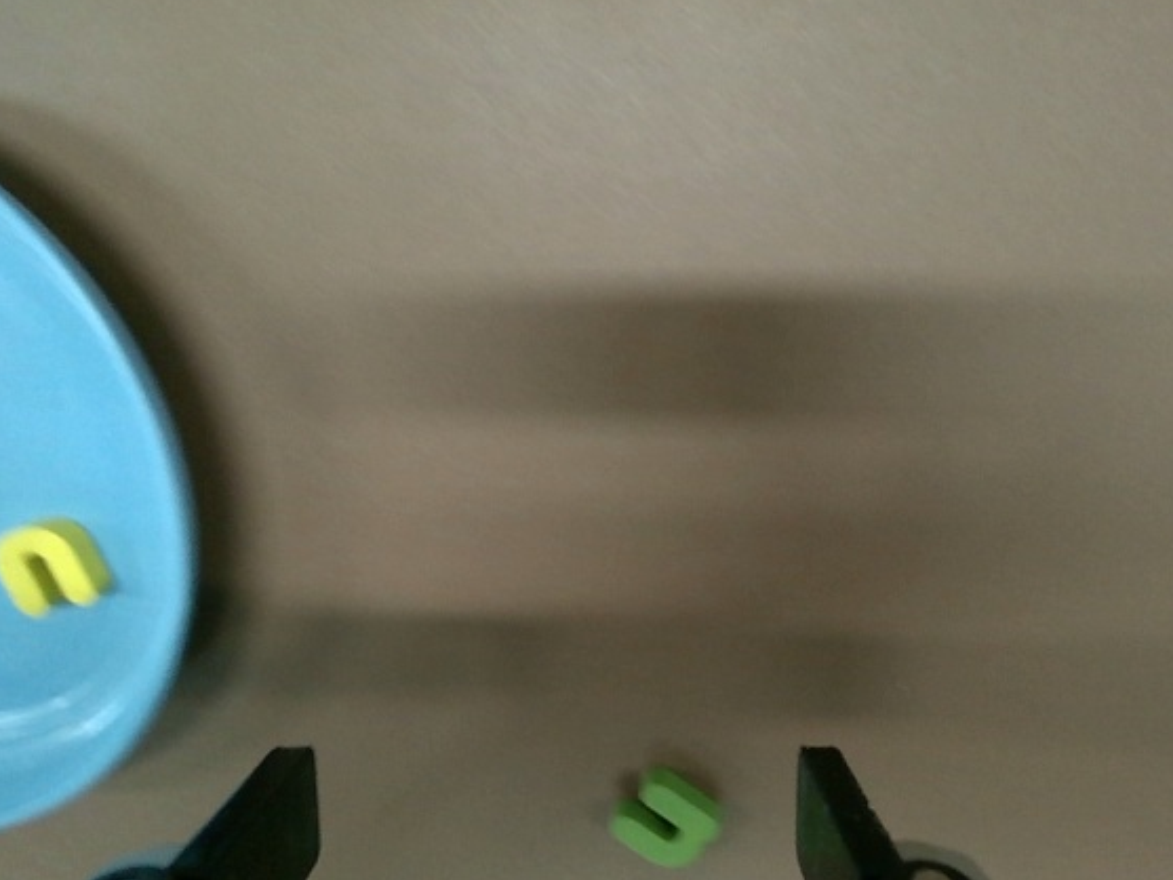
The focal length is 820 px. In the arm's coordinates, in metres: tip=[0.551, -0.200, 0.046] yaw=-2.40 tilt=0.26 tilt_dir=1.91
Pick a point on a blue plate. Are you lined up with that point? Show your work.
Blue plate: at (49, 424)
Spot straight below the gripper: (592, 626)
Gap right in the image ≈ -0.137 m
Gap up in the image ≈ 0.055 m
Image right, in the arm's axes = (cos(yaw), sin(yaw)) = (cos(-2.40), sin(-2.40)) = (-0.737, -0.675)
Image up, in the arm's axes = (-sin(yaw), cos(yaw)) = (0.675, -0.737)
Move = gap right * image right + gap up * image up = -0.137 * (-0.737, -0.675) + 0.055 * (0.675, -0.737) = (0.138, 0.052) m
New position = tip + move = (0.551, -0.200) + (0.138, 0.052) = (0.689, -0.148) m
Length of the move = sqrt(0.138^2 + 0.052^2) = 0.147 m
Lined up (within 0.02 m)? 0.147 >= 0.02, so no
